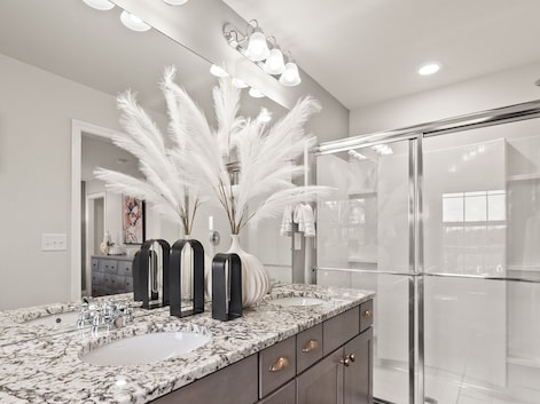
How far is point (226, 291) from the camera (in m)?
1.206
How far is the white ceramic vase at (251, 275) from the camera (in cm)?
135.3
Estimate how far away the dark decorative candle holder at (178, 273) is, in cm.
122.9
